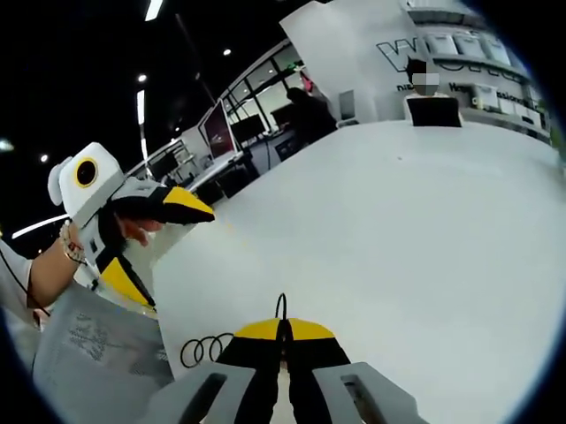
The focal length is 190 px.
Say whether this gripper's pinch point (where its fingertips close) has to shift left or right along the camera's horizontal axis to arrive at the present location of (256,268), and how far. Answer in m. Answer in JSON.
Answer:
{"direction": "left", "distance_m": 0.046}

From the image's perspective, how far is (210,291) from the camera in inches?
10.48

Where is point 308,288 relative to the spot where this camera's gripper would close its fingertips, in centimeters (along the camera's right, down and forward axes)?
(2.3, 0.8, 7.8)

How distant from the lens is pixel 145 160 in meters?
4.204

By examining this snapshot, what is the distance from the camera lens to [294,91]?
71.78 inches

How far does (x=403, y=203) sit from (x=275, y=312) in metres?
0.238

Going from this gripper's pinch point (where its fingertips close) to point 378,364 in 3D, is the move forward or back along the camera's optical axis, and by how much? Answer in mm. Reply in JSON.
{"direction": "back", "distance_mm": 20}

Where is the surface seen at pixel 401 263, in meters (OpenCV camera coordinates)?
(0.127, 0.040, 0.171)

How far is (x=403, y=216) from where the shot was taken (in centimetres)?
22.3

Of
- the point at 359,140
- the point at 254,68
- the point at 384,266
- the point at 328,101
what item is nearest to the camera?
the point at 384,266

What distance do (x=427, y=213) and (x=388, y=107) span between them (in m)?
2.270

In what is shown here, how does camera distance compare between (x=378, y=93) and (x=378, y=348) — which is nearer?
(x=378, y=348)

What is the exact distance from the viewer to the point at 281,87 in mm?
2891

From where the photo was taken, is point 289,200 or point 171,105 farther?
point 171,105

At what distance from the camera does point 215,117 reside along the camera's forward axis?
65.3cm

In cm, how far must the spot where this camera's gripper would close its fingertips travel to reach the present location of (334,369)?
7.8

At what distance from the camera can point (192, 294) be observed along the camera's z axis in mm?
276

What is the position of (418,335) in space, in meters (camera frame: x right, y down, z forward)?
(0.112, 0.090, 0.106)

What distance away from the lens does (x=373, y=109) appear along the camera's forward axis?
1.749 metres

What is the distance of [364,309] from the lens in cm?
15.3

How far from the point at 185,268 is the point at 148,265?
305.4 cm

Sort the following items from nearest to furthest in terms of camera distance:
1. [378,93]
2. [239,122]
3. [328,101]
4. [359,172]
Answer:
[359,172], [378,93], [328,101], [239,122]

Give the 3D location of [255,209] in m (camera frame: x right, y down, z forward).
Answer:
(-0.071, -0.041, 0.451)

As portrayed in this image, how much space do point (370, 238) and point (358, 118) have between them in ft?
7.310

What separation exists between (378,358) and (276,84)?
4.015 meters

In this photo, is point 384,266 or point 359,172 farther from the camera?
point 359,172

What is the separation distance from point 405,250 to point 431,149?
1.212 ft
